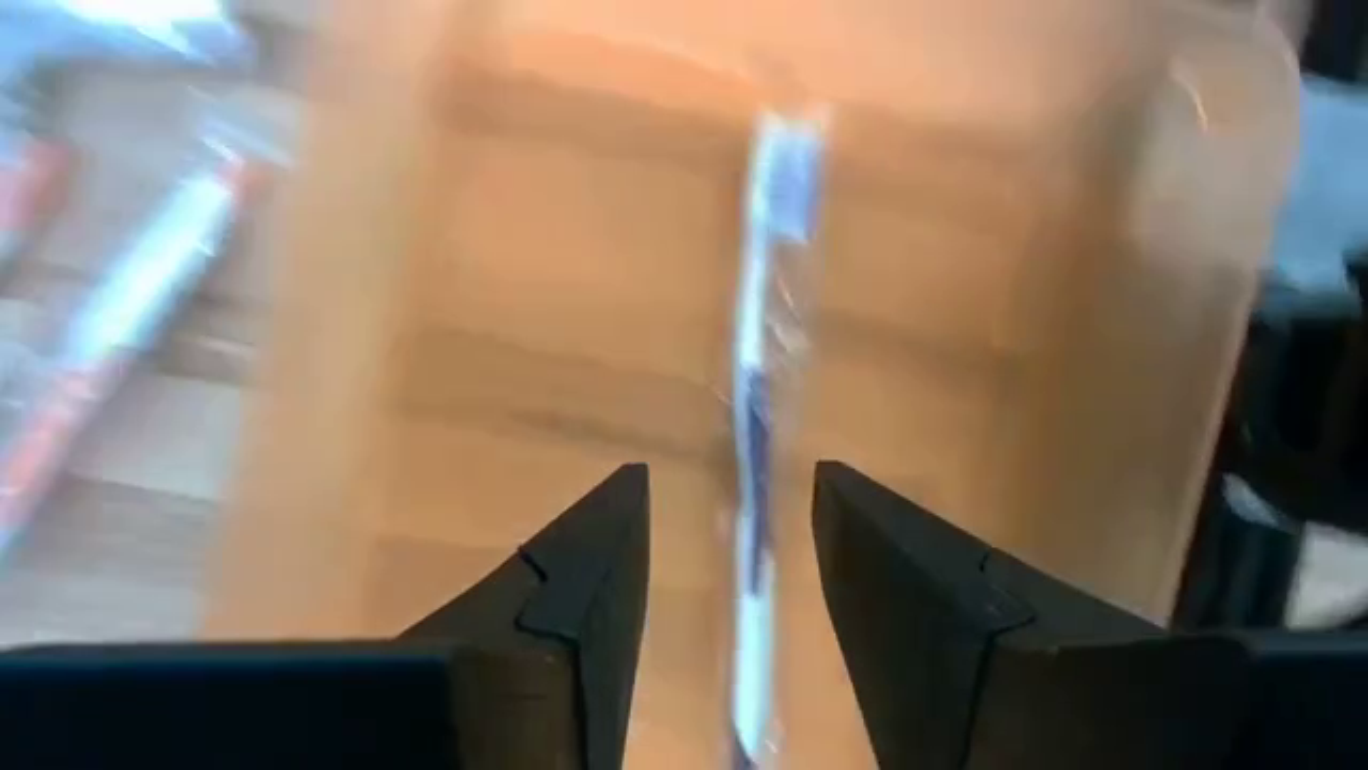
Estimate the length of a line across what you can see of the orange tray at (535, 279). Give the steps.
Physical size ~ 22.9 cm
Edges: (261, 385), (1227, 385)
Size in the image = 1227 - 261 = 966 px
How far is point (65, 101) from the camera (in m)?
0.176
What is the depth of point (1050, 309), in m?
0.197
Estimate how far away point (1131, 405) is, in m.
0.168
